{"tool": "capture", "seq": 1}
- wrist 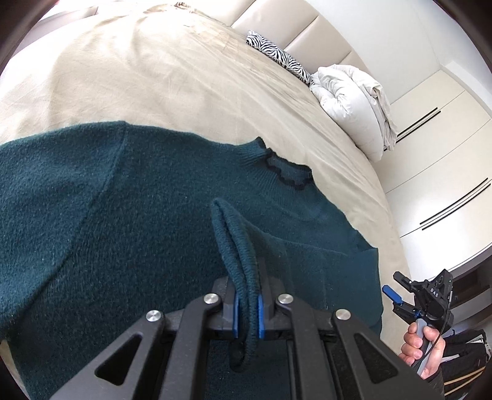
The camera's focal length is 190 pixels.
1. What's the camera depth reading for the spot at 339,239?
28.6 cm
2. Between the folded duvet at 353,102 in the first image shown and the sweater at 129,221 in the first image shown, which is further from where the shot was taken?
the folded duvet
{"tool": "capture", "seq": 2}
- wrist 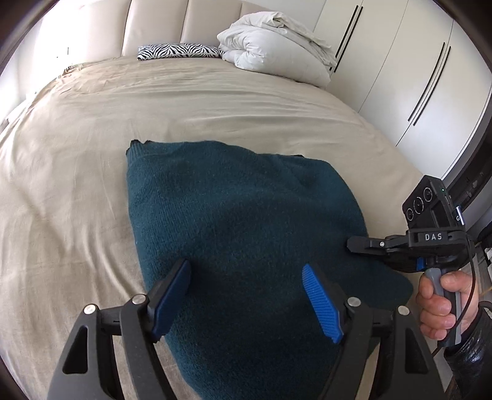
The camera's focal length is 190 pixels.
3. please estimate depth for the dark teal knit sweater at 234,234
14.0 cm
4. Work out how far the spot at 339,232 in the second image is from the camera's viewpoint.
17.8 cm
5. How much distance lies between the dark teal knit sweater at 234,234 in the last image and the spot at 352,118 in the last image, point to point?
82.7 cm
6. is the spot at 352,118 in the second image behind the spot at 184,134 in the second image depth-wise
yes
